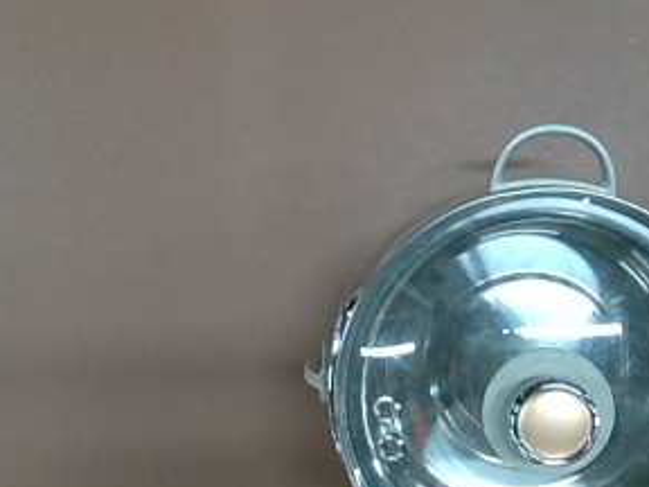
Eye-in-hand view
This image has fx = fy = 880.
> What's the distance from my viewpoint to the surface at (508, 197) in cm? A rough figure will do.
49 cm
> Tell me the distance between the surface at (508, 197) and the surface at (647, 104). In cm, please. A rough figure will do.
17 cm
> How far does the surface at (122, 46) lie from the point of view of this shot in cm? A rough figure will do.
65 cm
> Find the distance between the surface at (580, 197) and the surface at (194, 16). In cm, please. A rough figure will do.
31 cm
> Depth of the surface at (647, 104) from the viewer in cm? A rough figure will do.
59 cm
